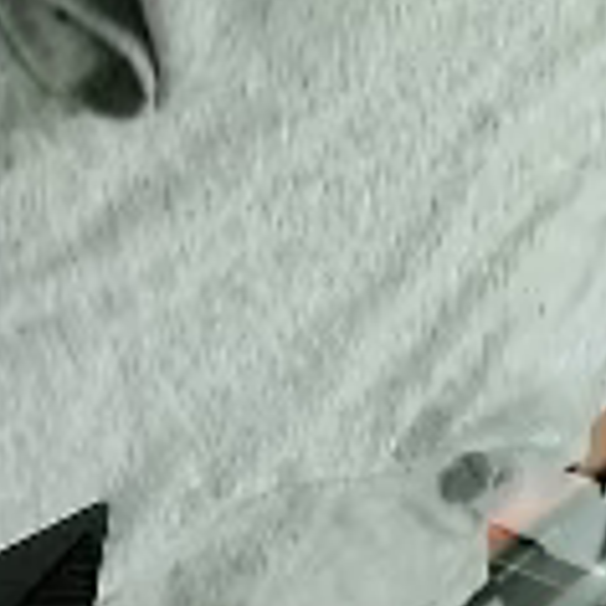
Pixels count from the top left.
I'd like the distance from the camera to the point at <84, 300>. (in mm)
Looks like 249 millimeters.

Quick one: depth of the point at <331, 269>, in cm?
It's about 31 centimeters away.

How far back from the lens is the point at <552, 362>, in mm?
It's about 428 millimeters away.

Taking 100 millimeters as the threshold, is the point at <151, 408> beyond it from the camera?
yep

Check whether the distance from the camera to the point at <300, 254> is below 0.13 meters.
nope

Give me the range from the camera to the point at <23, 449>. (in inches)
10 inches from the camera.

